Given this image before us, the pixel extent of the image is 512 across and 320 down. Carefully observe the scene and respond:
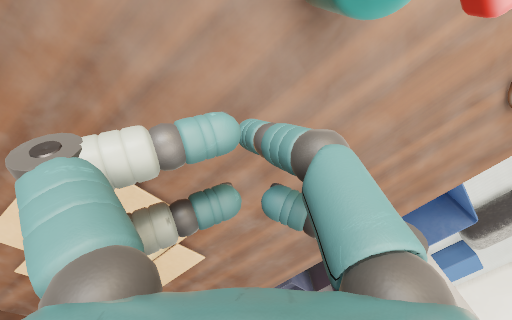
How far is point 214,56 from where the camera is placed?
20.6 cm

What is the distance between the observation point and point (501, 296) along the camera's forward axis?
2152 mm

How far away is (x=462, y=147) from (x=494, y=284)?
2893mm

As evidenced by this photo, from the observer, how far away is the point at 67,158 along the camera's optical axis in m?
0.065

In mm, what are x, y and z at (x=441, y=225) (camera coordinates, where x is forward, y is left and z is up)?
(1410, -1040, -367)

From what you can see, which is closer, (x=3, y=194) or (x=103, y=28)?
(x=103, y=28)

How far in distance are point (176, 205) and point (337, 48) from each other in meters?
0.189

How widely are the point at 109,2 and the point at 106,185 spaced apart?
17.3 cm

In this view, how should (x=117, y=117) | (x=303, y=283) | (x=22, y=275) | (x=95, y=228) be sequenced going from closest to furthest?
(x=95, y=228), (x=117, y=117), (x=22, y=275), (x=303, y=283)

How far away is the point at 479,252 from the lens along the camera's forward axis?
80.82 inches

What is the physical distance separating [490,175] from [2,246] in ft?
6.809

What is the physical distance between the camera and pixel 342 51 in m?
0.217

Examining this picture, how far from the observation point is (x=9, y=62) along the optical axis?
0.189 metres

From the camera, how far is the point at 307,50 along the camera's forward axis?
0.212 m

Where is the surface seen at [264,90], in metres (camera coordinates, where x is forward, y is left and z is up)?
(0.228, -0.008, 0.063)

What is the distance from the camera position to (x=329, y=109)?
24.8 cm

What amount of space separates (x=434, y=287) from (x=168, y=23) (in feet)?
0.700

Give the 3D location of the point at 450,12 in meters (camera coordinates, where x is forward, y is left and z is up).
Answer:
(0.209, -0.162, 0.123)

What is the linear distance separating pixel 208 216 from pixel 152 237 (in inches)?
0.88

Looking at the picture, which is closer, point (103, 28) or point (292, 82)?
point (103, 28)

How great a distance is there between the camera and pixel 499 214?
5.064 ft

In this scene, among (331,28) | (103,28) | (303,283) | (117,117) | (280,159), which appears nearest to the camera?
(280,159)

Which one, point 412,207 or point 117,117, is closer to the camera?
point 117,117
